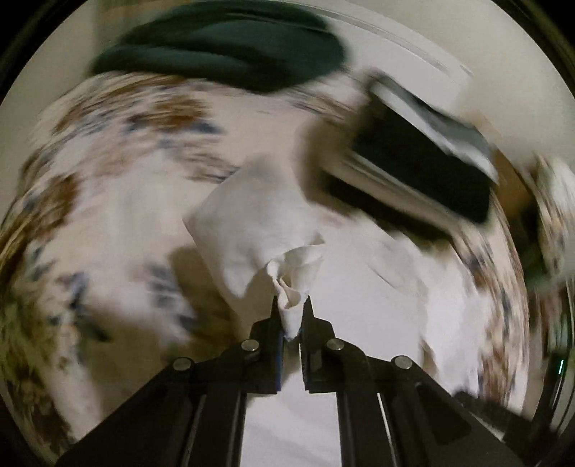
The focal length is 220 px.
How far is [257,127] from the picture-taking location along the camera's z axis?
0.36 m

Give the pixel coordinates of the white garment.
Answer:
[262,230]

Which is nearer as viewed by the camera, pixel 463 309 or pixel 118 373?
pixel 118 373

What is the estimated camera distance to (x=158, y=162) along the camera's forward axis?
0.27 meters

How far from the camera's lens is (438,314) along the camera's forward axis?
0.25 m

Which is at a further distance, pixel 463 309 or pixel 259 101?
pixel 259 101

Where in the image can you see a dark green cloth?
(230, 47)

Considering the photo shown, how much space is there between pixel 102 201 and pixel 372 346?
38.4 cm

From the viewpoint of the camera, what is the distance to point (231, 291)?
0.461ft

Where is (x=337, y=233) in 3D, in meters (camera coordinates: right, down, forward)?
(0.069, -0.014, 0.287)

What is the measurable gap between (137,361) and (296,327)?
0.17m

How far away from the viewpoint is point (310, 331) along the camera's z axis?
3.52 inches

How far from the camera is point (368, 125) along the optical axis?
234mm

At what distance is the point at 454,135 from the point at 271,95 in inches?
16.06

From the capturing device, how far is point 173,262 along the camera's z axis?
21.0 centimetres

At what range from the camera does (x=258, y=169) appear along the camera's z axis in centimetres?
16.1

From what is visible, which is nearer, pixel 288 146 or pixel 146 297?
pixel 146 297

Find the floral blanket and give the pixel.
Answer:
(107, 151)

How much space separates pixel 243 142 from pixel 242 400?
1.169 ft

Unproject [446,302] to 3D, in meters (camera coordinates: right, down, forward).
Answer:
(0.251, 0.092, 0.267)
